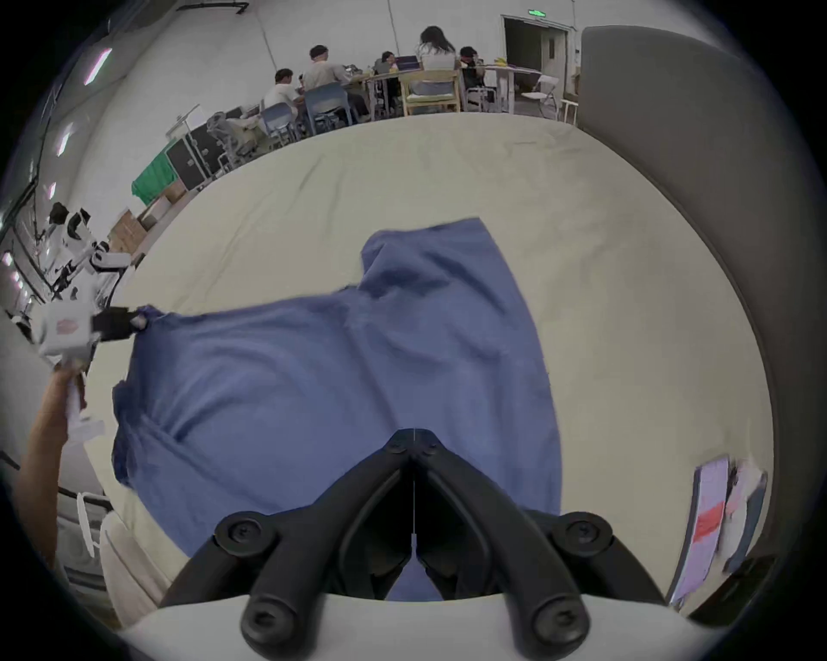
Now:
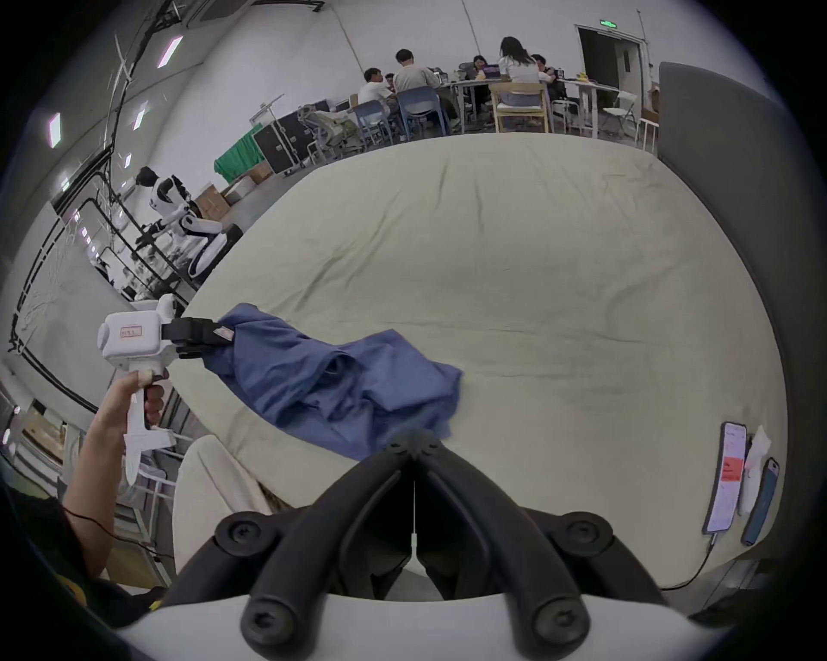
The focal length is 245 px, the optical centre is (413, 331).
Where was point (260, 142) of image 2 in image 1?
[173, 158]
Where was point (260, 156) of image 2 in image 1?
[174, 173]
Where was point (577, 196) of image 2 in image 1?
[467, 170]
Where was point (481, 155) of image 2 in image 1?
[360, 143]
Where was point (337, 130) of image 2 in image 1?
[247, 137]
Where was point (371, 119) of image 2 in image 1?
[279, 123]
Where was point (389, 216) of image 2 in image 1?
[238, 234]
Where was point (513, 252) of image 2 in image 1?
[358, 261]
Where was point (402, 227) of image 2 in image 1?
[244, 248]
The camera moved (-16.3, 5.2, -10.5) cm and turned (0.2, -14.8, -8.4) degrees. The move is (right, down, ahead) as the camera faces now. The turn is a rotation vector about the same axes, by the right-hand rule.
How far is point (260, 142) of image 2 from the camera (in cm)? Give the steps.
Match in image 1: (173, 158)
Lens distortion: too large to triangulate
Depth by eye: about 343.5 cm
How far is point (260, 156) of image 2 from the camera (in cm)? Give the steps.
Match in image 1: (174, 173)
Lens distortion: too large to triangulate
Depth by eye: about 551.5 cm
